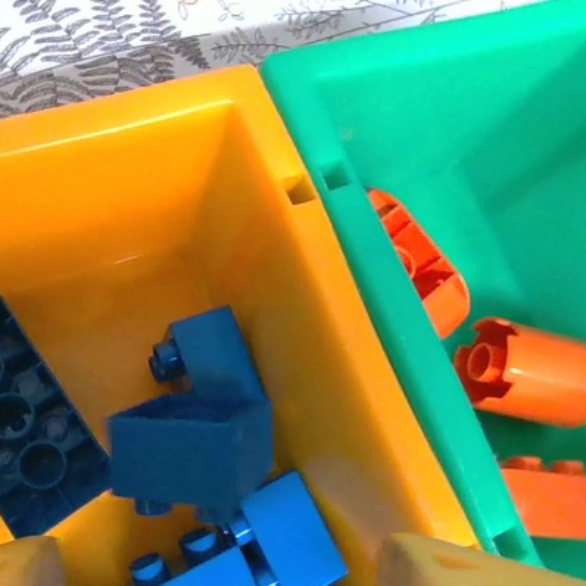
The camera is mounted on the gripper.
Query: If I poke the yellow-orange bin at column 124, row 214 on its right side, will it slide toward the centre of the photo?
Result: no
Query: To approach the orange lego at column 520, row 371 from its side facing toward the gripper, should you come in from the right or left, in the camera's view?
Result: left
